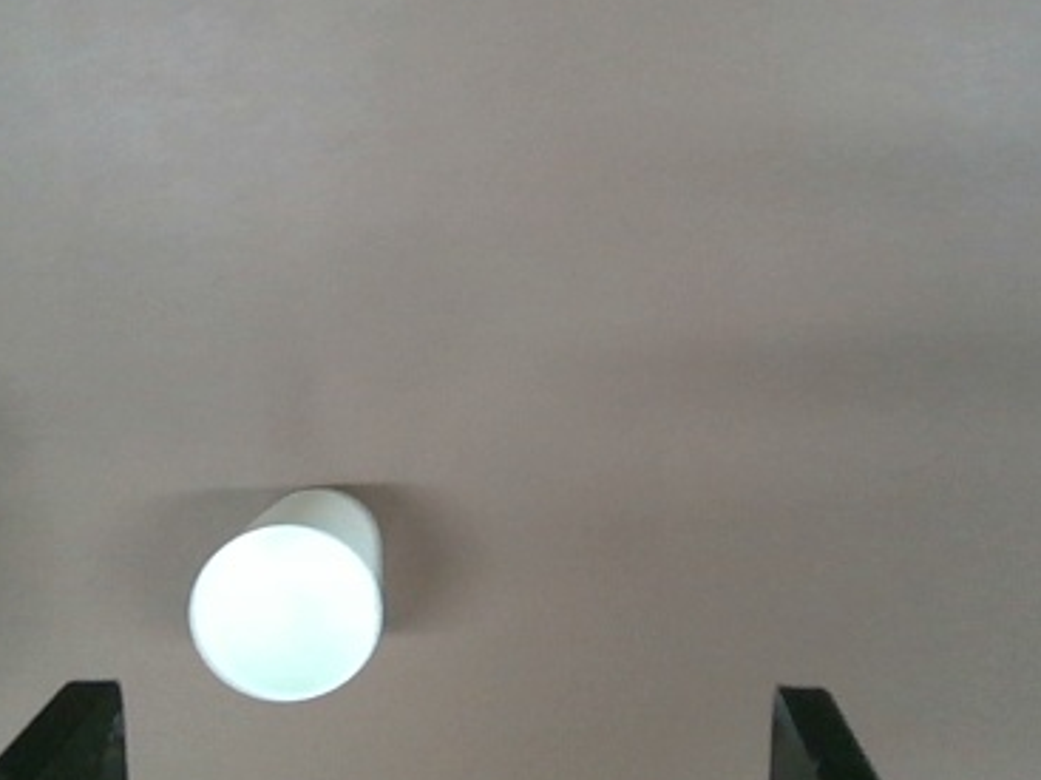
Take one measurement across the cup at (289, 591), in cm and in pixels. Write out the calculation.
Actual size ≈ 7.4 cm
Edge pixels: (244, 535), (357, 673)
Size in the image = √((357 − 244)² + (673 − 535)²) = 178 px
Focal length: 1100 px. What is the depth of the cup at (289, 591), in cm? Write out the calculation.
Distance from the camera = focal length × actual size / size in the image = 1100 × 7.4 / 178 = 45.7 cm
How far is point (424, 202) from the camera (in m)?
0.507
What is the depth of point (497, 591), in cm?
54.0
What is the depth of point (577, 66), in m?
0.497
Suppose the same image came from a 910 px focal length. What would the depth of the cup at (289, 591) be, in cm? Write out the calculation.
Distance from the camera = focal length × actual size / size in the image = 910 × 7.4 / 178 = 37.8 cm
